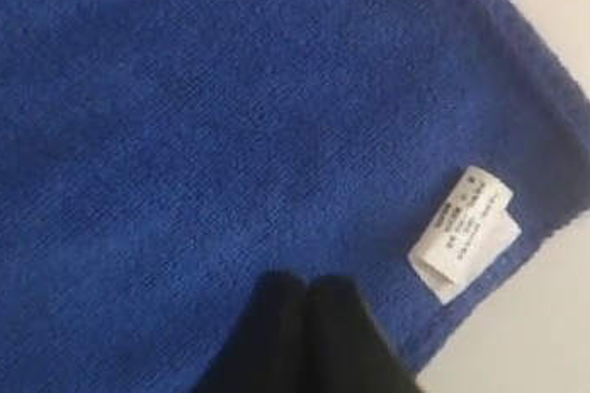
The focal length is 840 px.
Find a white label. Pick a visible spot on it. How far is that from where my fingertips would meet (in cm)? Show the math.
Where the fingertips would meet: pixel (300, 343), depth ≈ 12.0 cm
White label: pixel (463, 232), depth ≈ 19.8 cm
Forward = object depth - fingertip depth = 19.8 - 12.0 = 7.8 cm
Right of the fingertips ≈ 3.8 cm
Down from the fingertips ≈ -0.6 cm
Distance = √(forward² + right² + down²) = √(7.8² + 3.8² + (-0.6)²) = 8.7 cm
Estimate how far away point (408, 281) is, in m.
0.20
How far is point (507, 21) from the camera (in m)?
0.19
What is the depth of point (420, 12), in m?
0.18
